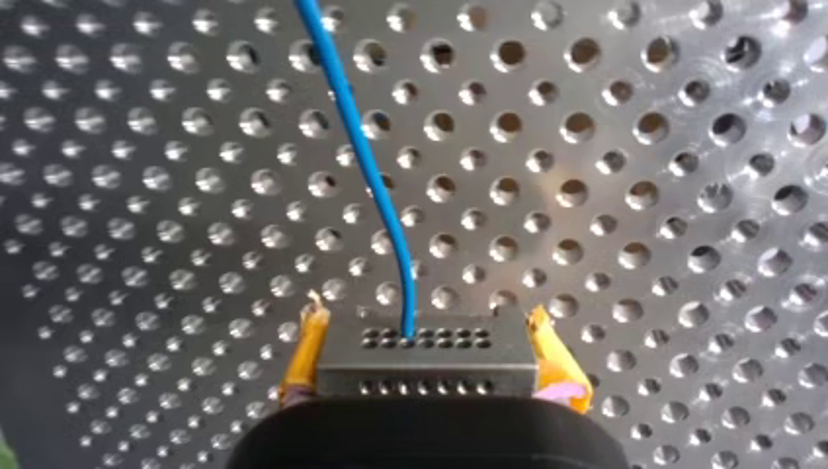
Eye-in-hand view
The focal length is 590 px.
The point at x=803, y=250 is 0 inches above the table.
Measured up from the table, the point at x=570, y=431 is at 4 inches.
